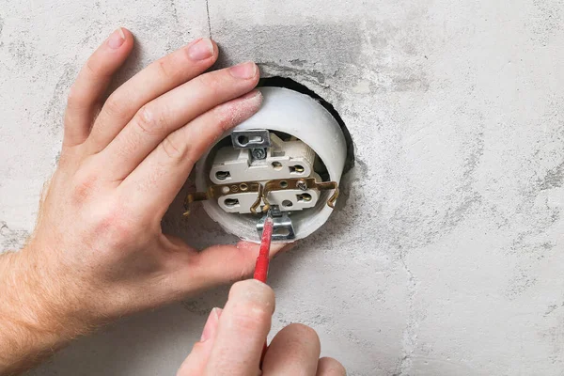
The picture puts the white plastic socket ring at pixel (295, 125) at a depth of 36.5 cm.
The picture puts the screwdriver at pixel (264, 260) at a depth of 35.7 cm.
The picture puts the spot at (523, 49) at a depth of 35.1 cm.
The picture puts the spot at (533, 270) at a depth of 42.5 cm.
The picture puts the spot at (388, 189) at a depth of 40.6 cm.
The picture puts the spot at (80, 257) at a depth of 39.2 cm.
